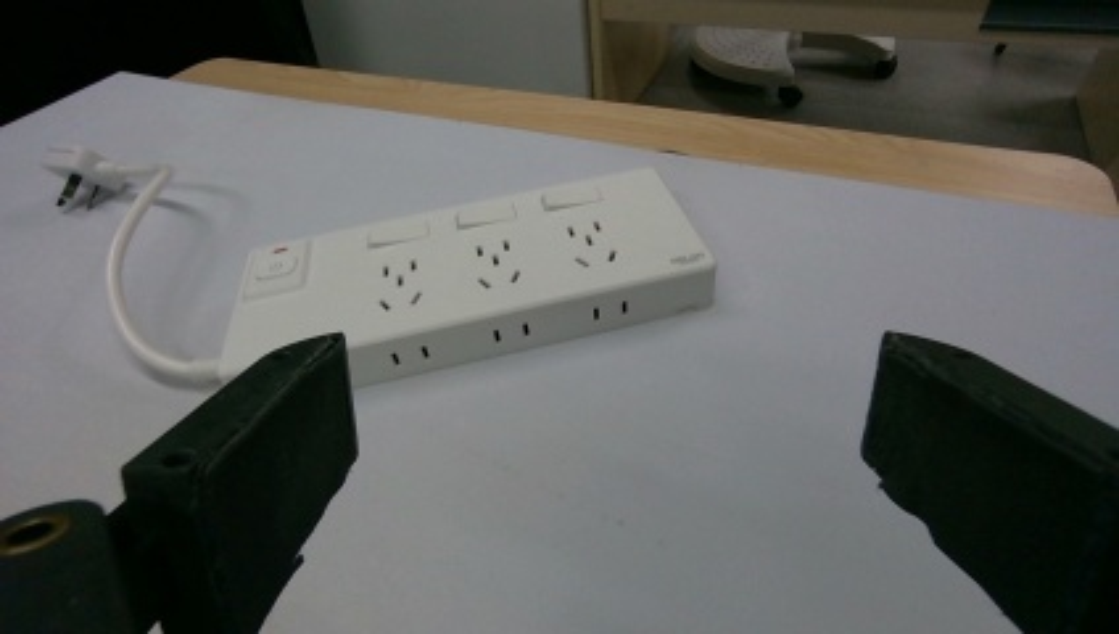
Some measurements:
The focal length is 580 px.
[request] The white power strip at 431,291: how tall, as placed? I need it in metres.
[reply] 0.026
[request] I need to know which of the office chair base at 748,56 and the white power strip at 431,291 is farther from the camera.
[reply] office chair base
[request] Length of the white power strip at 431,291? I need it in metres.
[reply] 0.211
